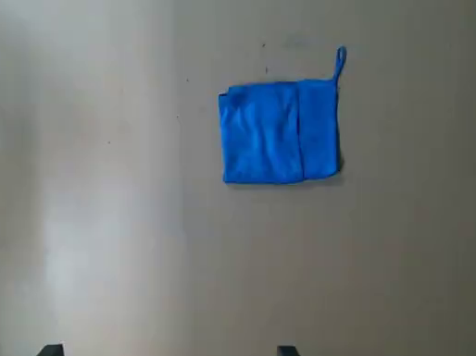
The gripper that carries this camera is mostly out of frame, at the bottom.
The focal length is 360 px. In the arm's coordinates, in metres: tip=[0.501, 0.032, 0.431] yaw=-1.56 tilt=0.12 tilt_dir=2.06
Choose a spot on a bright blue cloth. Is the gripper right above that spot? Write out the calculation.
Bright blue cloth: pixel (279, 127)
Where the gripper would land: (216, 212)
Gap right in the image: about 0.092 m
Gap up in the image: about 0.130 m
Image right, in the arm's axes = (cos(yaw), sin(yaw)) = (cos(-1.56), sin(-1.56)) = (0.011, -1.000)
Image up, in the arm's axes = (-sin(yaw), cos(yaw)) = (1.000, 0.011)
Move = gap right * image right + gap up * image up = 0.092 * (0.011, -1.000) + 0.130 * (1.000, 0.011) = (0.131, -0.091) m
New position = tip + move = (0.501, 0.032) + (0.131, -0.091) = (0.632, -0.059) m
Length of the move = sqrt(0.131^2 + (-0.091)^2) = 0.160 m
Lined up (within 0.02 m)? 0.160 >= 0.02, so no
